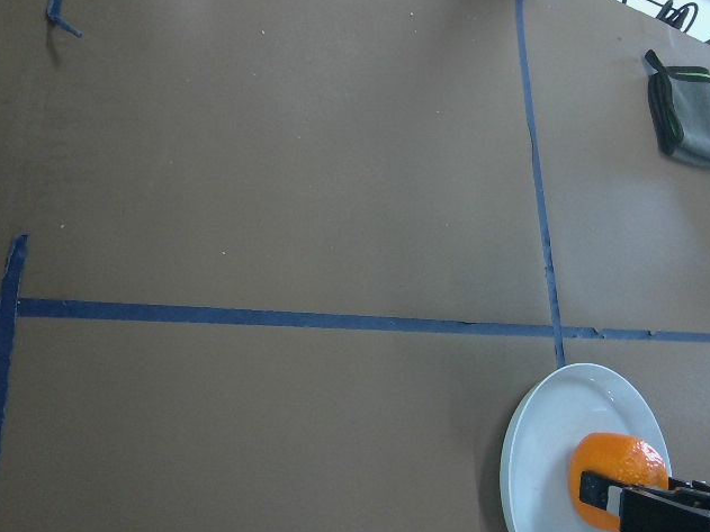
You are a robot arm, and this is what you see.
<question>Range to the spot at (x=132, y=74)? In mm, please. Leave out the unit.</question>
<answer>337</answer>
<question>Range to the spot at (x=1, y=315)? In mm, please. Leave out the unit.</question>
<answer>275</answer>
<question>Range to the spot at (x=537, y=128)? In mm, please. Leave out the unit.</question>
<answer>508</answer>
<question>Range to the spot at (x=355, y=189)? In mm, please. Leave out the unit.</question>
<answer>395</answer>
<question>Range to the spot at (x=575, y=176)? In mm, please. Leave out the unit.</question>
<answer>518</answer>
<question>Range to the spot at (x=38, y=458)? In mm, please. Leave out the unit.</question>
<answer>268</answer>
